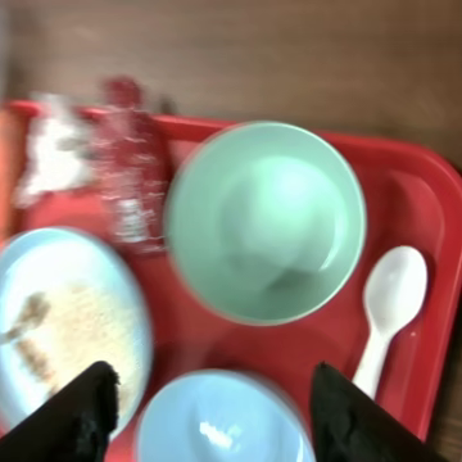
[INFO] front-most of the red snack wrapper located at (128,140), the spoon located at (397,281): spoon
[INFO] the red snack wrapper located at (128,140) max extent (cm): 13.4
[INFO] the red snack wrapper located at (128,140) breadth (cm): 5.5
